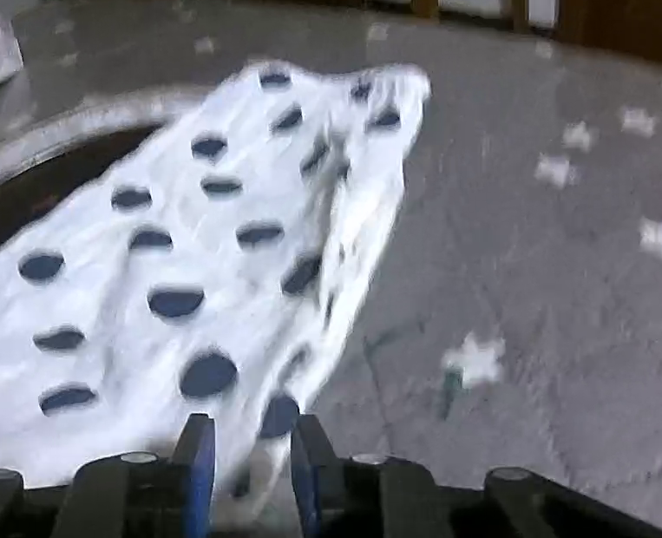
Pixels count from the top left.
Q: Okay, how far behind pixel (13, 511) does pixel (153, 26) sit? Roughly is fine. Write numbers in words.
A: Fifty-two centimetres.
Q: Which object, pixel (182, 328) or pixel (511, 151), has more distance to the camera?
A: Pixel (511, 151).
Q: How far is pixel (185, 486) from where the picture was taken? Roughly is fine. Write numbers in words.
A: Ten centimetres.
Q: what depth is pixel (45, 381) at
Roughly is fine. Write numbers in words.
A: Twenty-two centimetres.
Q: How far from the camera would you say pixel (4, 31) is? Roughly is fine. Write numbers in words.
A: Fifty-two centimetres.
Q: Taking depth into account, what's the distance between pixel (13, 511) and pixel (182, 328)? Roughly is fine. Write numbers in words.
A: Sixteen centimetres.
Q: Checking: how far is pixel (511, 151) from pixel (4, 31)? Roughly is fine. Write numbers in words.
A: Forty-six centimetres.
